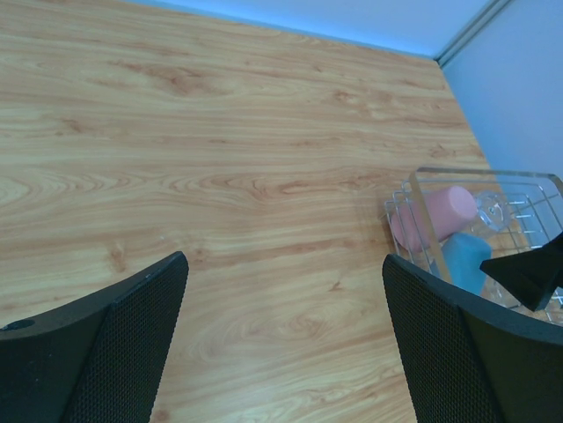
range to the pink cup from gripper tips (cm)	38
